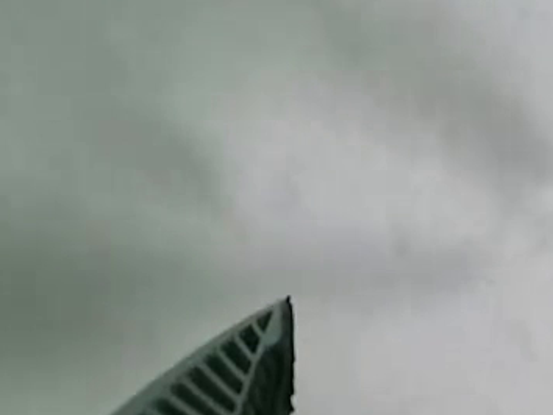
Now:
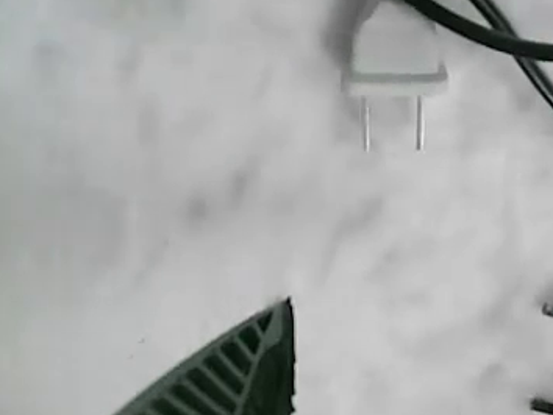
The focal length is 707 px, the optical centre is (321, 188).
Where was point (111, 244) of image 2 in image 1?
out of view
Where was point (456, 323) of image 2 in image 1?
out of view
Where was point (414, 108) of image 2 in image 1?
out of view
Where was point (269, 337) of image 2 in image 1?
on the gripper
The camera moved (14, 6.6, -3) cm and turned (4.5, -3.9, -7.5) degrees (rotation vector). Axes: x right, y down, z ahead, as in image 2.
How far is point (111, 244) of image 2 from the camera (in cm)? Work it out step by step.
Match in image 1: out of view, so can't triangulate
Estimated depth ≈ 18.8 cm
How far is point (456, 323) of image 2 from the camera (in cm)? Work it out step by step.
Match in image 1: out of view, so can't triangulate
Estimated depth ≈ 19.7 cm
